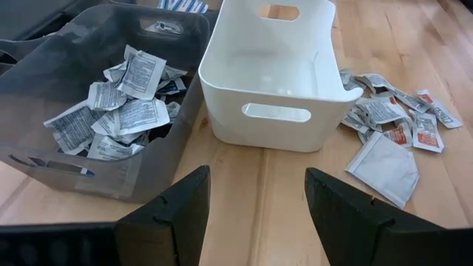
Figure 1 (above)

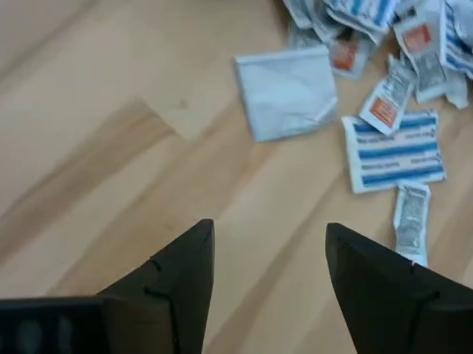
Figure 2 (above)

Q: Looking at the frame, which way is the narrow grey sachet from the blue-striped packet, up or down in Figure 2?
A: down
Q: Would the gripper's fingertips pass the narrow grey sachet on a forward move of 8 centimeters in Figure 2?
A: No
